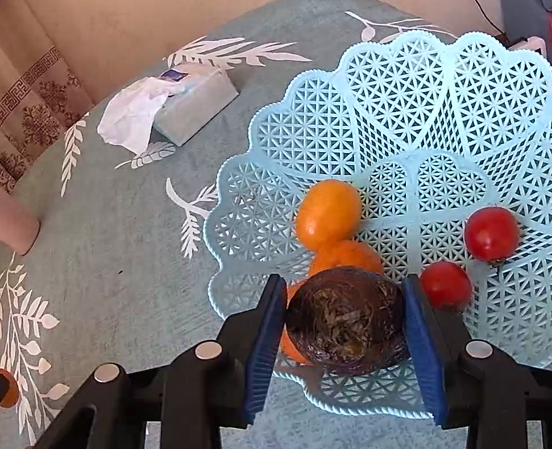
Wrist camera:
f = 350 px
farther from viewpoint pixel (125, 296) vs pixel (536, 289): pixel (125, 296)
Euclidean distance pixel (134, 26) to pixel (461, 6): 128.5 cm
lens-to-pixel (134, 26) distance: 98.4 cm
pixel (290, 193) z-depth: 23.1 cm
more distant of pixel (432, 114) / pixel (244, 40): pixel (244, 40)
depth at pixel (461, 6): 109.9 cm
